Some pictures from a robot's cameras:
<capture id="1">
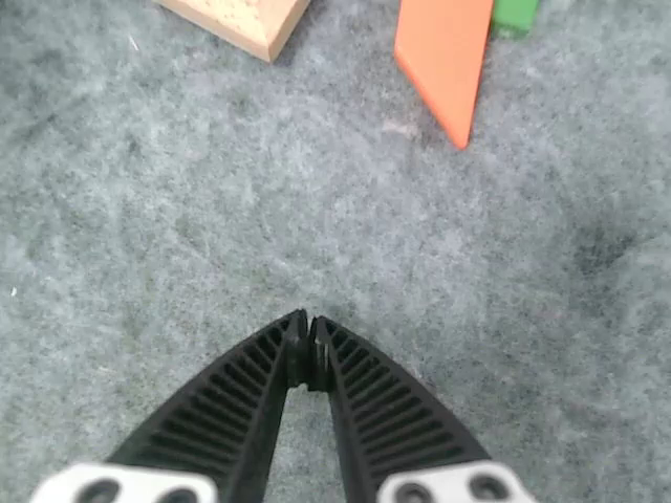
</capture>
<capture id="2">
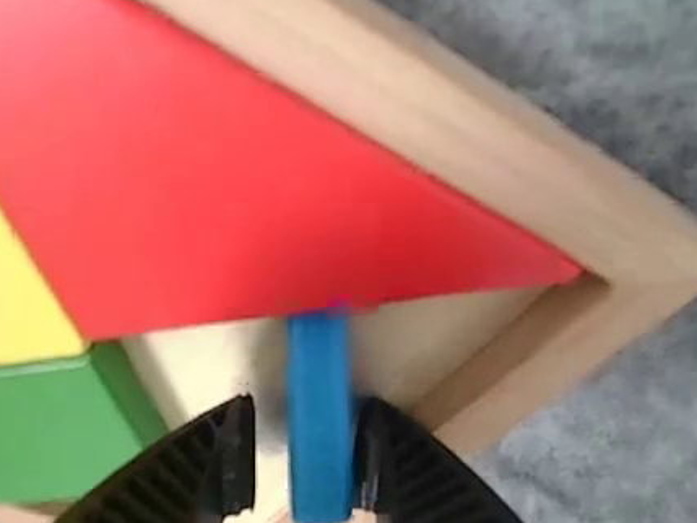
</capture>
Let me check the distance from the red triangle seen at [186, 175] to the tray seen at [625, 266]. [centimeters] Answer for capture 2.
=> 5.5 centimetres
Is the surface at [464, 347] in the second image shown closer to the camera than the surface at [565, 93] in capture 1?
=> yep
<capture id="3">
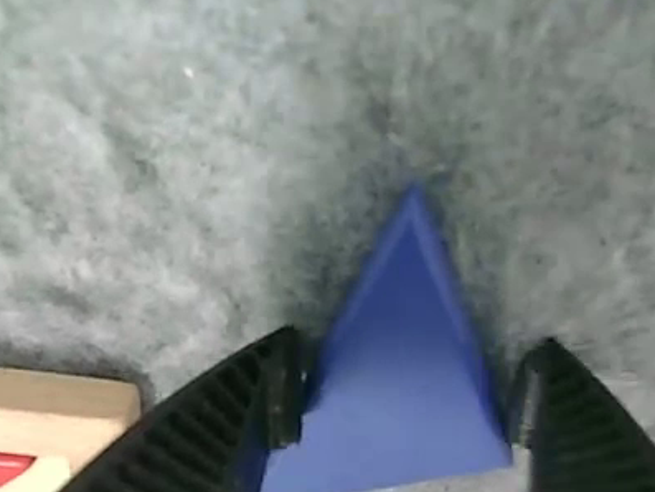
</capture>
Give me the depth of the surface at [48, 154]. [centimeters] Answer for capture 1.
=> 15.4 centimetres
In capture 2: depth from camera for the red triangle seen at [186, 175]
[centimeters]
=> 8.7 centimetres
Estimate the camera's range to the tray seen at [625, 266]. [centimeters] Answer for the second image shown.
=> 9.3 centimetres
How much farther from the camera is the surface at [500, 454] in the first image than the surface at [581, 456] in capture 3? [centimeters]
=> 6.0 centimetres
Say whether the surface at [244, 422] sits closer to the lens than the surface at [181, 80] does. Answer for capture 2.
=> nope
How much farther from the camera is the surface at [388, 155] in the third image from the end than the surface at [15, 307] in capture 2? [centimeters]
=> 6.1 centimetres
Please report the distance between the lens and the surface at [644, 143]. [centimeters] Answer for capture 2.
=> 9.3 centimetres
